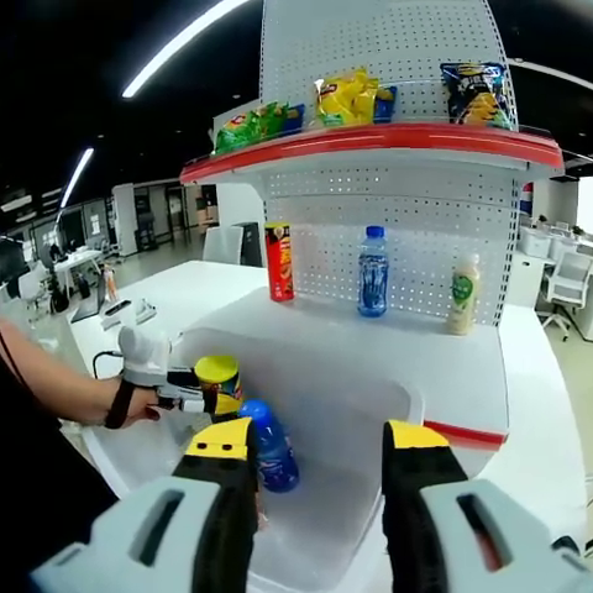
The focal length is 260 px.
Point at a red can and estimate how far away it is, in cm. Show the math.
Pixel: (279, 261)
Endpoints: (276, 223), (282, 301)
Apparent size = √((282 - 276)² + (301 - 223)²) = 78 px
Real size ≈ 20.9 cm
Distance = focal length × real size / apparent size = 260 × 20.9 / 78 = 69.7 cm
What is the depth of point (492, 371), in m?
0.39
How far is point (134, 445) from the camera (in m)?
0.29
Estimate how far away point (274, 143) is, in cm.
34.5
